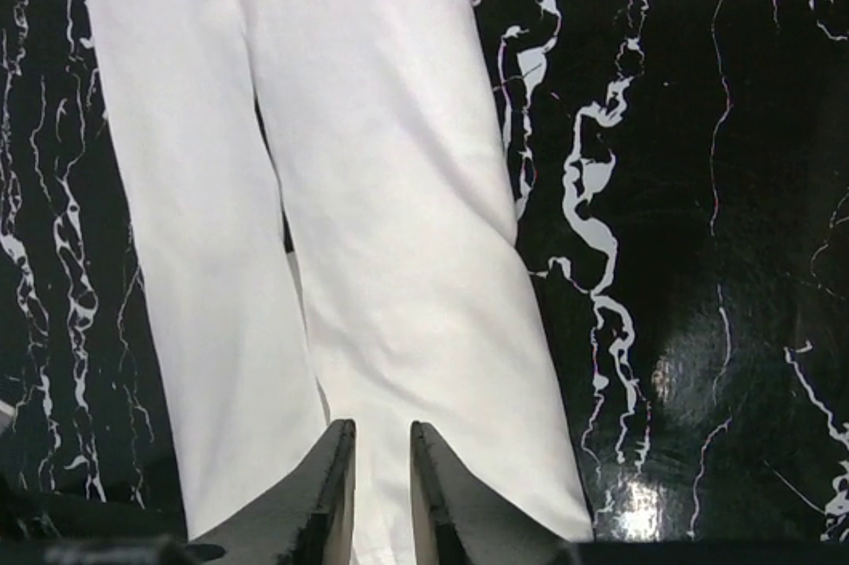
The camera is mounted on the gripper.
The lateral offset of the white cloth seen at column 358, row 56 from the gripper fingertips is 0.5 in left.
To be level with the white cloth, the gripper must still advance 9.7 in.
